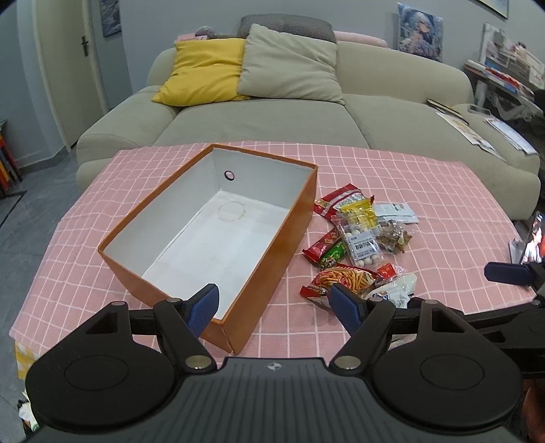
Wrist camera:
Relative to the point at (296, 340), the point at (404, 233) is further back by 102 mm.
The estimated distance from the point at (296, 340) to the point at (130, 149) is 781 mm.
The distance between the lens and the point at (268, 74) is 897 mm.
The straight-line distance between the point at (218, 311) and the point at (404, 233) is 345 mm.
